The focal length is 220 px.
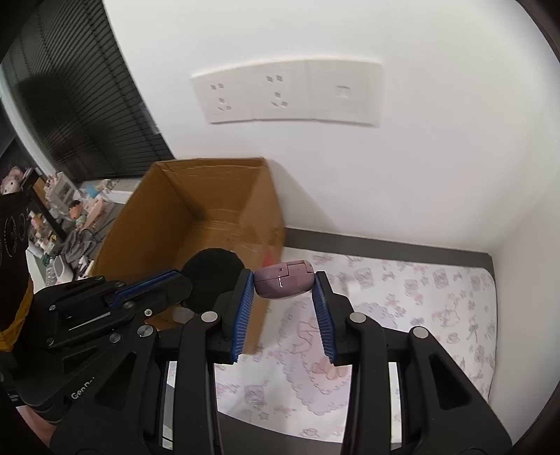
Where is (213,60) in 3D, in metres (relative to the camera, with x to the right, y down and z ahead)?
(-0.088, -0.218, 0.222)

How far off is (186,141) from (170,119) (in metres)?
0.057

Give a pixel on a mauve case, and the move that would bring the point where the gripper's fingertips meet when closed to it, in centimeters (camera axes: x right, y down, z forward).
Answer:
(284, 284), offset (0.2, -0.4, -2.0)

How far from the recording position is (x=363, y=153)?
293 mm

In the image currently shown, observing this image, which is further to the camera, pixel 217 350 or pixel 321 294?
pixel 321 294

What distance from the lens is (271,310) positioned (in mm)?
414

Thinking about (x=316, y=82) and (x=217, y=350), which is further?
(x=316, y=82)

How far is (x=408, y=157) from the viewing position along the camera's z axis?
0.887ft

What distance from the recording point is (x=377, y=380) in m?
0.048

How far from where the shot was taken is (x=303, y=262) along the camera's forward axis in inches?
4.59

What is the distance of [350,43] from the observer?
169 mm

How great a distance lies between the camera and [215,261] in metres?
0.149

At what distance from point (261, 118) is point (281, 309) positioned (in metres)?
0.351

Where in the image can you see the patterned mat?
(420, 308)

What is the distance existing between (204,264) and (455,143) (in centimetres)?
34.5

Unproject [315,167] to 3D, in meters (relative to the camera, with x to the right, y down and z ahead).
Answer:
(0.061, -0.090, 0.345)

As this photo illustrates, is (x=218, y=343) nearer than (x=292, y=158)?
Yes

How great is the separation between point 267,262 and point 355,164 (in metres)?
0.223

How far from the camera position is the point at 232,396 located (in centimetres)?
31.7
